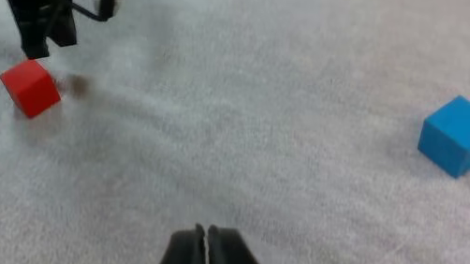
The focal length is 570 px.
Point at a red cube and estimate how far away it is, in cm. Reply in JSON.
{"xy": [30, 85], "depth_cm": 56.8}
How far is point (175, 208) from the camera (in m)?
0.483
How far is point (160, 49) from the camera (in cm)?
62.3
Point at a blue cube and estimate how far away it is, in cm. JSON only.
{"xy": [446, 130], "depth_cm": 44.1}
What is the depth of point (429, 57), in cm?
54.7
